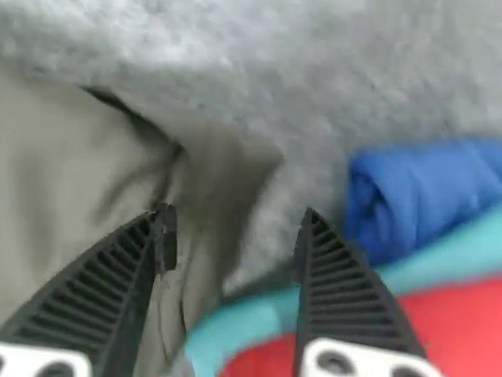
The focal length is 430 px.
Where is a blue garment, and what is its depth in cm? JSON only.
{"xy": [426, 192], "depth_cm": 12.4}
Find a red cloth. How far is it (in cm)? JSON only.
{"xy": [445, 330], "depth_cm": 10.3}
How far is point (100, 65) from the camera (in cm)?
14.0
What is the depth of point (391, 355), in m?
0.072
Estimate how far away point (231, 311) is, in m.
0.156
